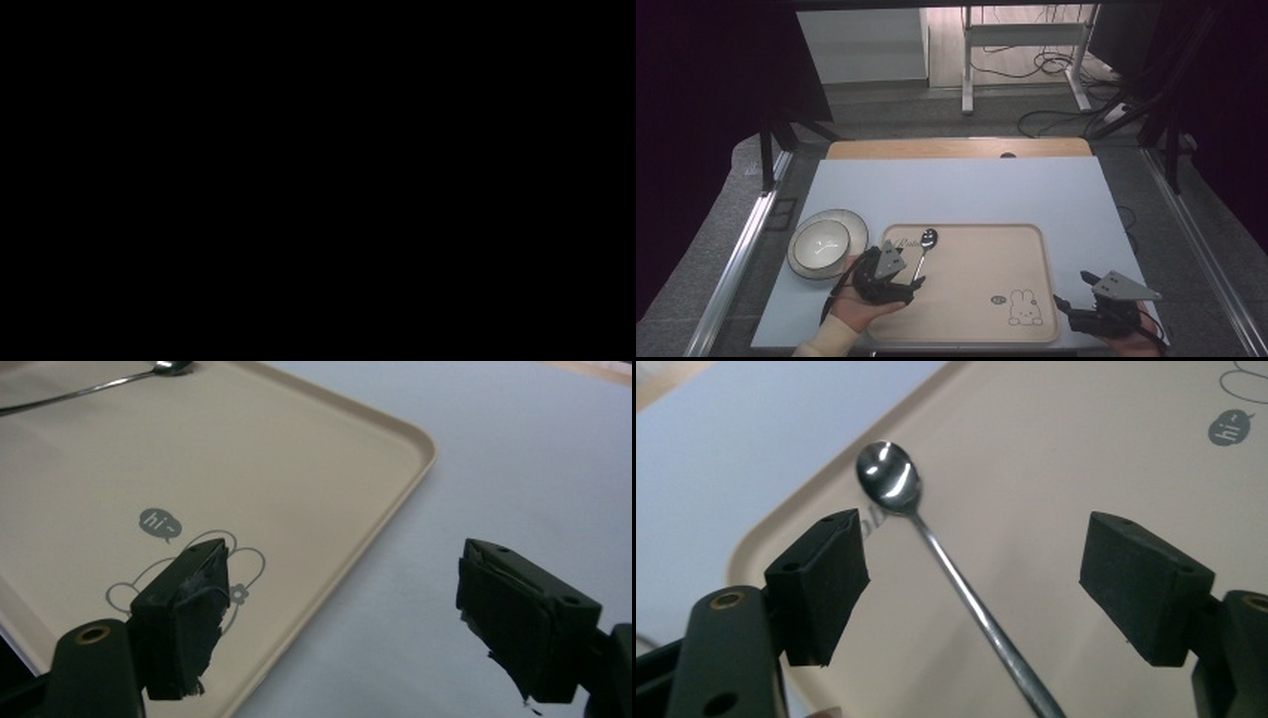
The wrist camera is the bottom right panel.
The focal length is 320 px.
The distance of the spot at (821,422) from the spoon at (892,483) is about 10.6 centimeters.
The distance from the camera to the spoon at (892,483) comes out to 19.7 centimeters.
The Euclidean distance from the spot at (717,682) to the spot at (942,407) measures 22.1 centimeters.
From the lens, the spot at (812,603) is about 7.5 centimeters away.
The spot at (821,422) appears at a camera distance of 25.4 centimeters.
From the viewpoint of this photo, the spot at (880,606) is 17.3 centimeters away.
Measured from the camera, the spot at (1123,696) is 13.7 centimeters away.
